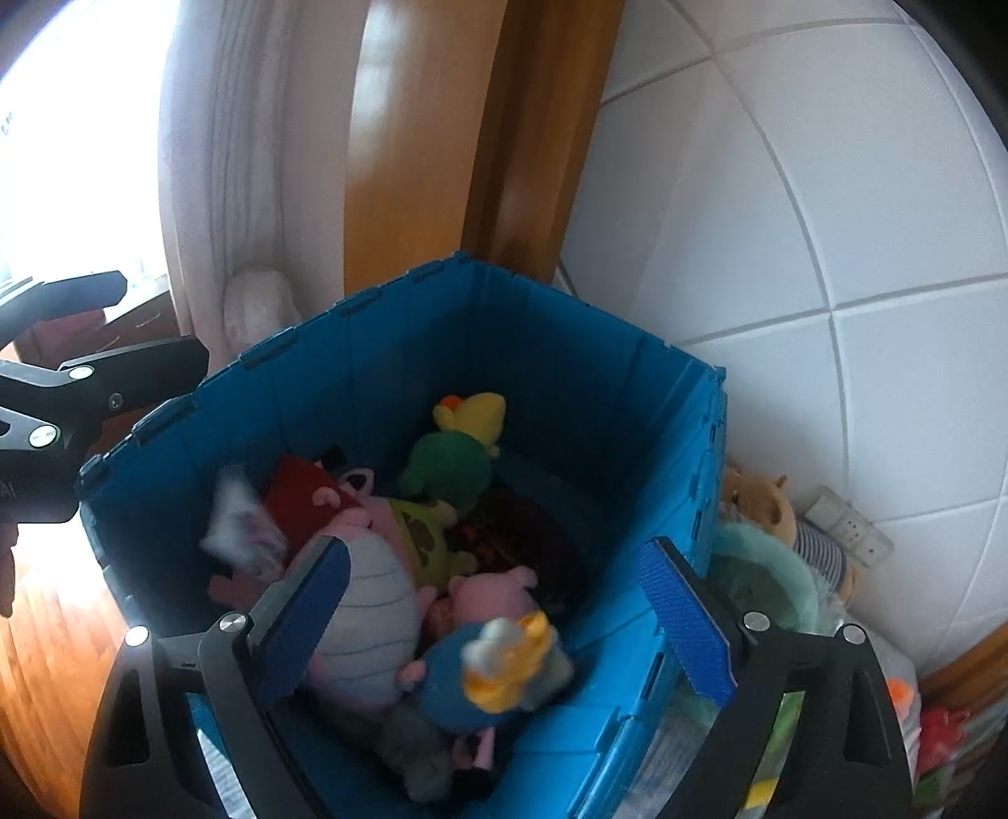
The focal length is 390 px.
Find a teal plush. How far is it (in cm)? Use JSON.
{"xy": [449, 465], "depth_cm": 52.2}
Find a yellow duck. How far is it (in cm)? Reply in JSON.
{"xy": [477, 416], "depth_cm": 55.7}
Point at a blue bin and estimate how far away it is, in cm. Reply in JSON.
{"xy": [614, 428], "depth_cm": 55.0}
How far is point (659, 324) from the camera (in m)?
0.576
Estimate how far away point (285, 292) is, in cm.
96.1
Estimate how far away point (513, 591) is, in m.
0.357
